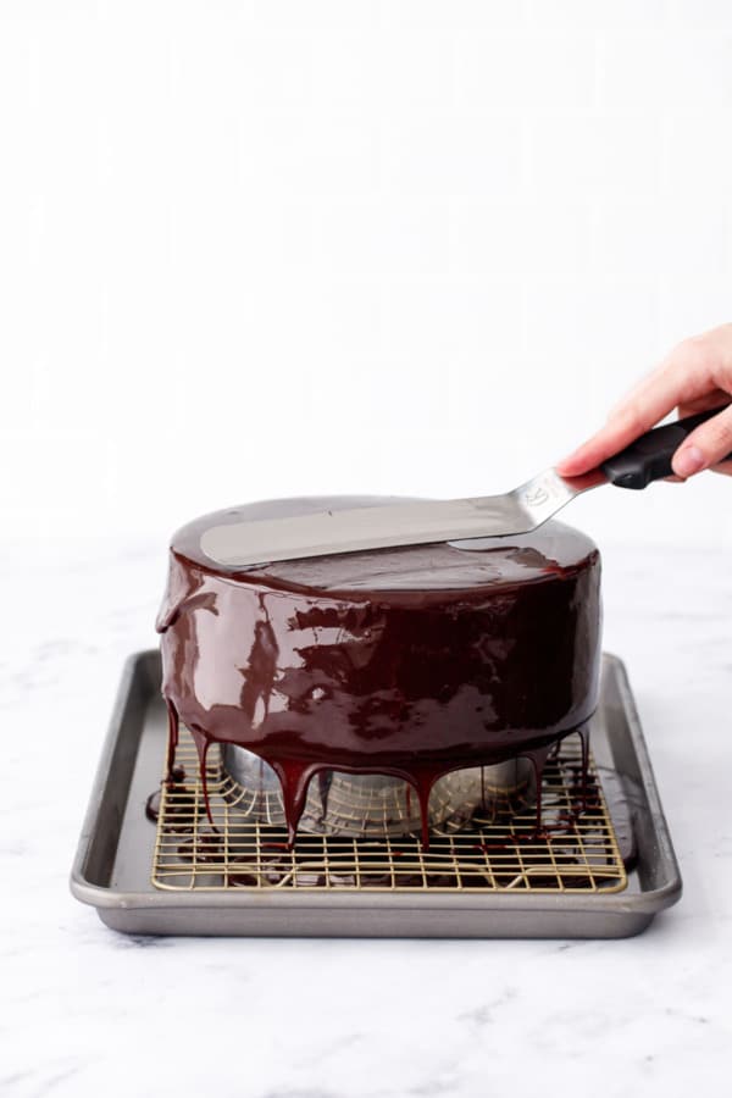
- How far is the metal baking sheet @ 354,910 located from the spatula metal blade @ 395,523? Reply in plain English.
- I'd say 175 mm.
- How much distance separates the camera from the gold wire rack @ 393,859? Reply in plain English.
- It's about 868 mm away.
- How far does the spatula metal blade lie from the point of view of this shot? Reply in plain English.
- 898 mm, roughly.
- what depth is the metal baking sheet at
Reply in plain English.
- Looks like 820 mm.
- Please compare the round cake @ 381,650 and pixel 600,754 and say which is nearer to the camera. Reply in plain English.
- The round cake @ 381,650 is closer to the camera.
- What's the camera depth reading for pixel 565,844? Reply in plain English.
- 894 mm or so.
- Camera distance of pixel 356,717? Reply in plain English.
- It's about 847 mm away.
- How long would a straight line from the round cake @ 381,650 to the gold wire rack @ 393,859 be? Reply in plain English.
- The distance is about 93 mm.
